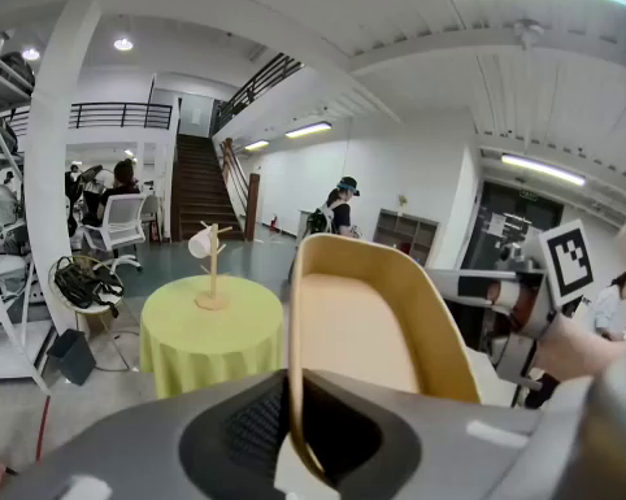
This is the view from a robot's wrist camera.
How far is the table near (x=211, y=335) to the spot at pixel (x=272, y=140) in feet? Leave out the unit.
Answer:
18.4
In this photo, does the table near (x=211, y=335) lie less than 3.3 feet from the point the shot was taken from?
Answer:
yes
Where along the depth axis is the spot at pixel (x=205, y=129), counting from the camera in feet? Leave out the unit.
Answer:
19.8
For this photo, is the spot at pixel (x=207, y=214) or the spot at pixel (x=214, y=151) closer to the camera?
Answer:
spot at pixel (x=207, y=214)
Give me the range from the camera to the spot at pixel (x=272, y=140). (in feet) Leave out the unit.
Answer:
16.6
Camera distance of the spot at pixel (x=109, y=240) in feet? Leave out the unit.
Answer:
4.1
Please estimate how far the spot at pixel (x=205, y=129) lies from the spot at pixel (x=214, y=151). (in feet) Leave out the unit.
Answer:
6.4
